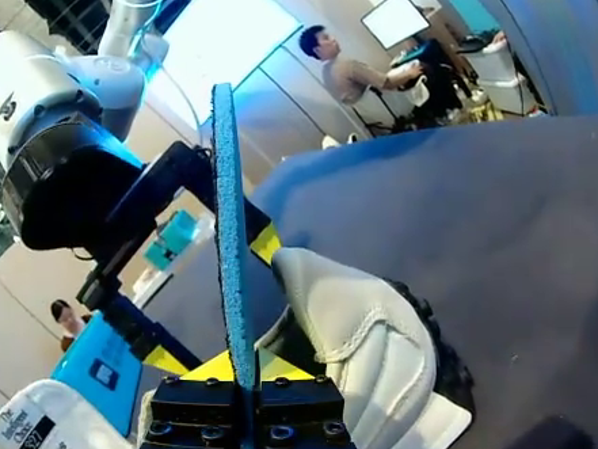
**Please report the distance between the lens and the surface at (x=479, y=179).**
0.23 meters

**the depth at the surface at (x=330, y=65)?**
1.67 meters

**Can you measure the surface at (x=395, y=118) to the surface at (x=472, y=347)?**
1.99 meters

